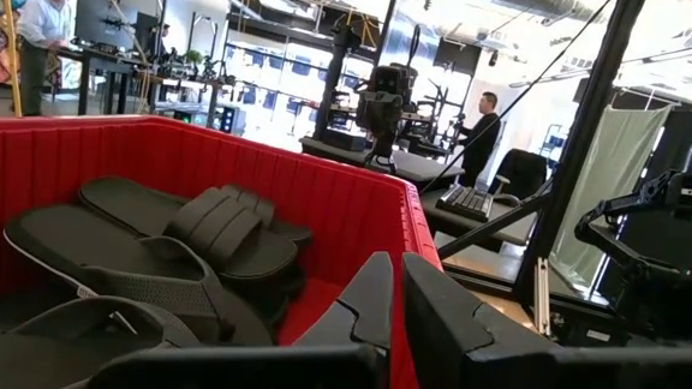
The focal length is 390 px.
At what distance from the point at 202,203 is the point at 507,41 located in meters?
5.842

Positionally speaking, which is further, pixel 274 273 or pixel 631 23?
pixel 631 23

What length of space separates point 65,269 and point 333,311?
0.368 m

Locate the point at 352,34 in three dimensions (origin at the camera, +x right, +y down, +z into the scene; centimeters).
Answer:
(2.3, -51.7, 125.5)

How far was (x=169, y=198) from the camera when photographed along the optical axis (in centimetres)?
52.0

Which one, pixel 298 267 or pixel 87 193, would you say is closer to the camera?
pixel 87 193

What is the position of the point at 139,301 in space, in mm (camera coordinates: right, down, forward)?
(-163, 86, 313)

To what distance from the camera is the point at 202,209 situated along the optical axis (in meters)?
0.459

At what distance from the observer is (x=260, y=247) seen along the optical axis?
0.484 m

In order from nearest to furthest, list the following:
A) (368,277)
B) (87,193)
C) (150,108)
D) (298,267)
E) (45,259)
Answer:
(368,277)
(45,259)
(87,193)
(298,267)
(150,108)

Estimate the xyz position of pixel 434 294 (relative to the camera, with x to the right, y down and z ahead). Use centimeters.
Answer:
(1.8, 2.0, 7.8)

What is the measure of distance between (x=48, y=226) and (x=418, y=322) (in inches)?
16.70

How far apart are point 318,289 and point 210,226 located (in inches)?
9.14

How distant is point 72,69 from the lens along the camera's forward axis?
14.808 feet

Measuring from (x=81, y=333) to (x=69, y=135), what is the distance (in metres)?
0.232

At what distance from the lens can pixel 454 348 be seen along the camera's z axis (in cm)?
6.4

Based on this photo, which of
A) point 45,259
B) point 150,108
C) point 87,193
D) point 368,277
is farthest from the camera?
point 150,108

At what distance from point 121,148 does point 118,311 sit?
29.9 centimetres

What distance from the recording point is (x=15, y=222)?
371mm

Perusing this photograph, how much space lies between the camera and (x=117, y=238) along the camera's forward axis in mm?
403

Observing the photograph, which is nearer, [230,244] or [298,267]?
[230,244]

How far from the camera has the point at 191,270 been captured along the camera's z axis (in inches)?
15.36

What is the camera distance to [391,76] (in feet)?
2.207
